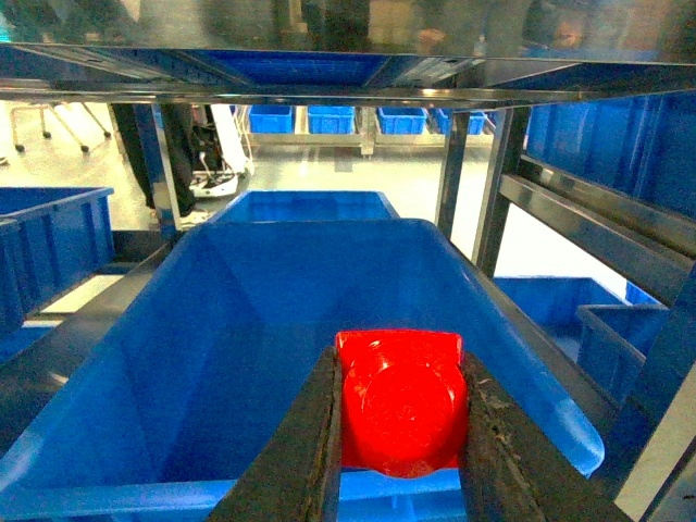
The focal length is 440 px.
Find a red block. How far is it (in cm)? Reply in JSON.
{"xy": [401, 406], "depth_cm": 8.3}
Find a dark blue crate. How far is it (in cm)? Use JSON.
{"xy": [219, 327], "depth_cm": 62.2}
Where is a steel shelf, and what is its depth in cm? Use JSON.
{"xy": [500, 194], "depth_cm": 99.7}
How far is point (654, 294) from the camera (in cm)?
52.4
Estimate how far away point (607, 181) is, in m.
0.71
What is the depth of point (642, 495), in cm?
38.3
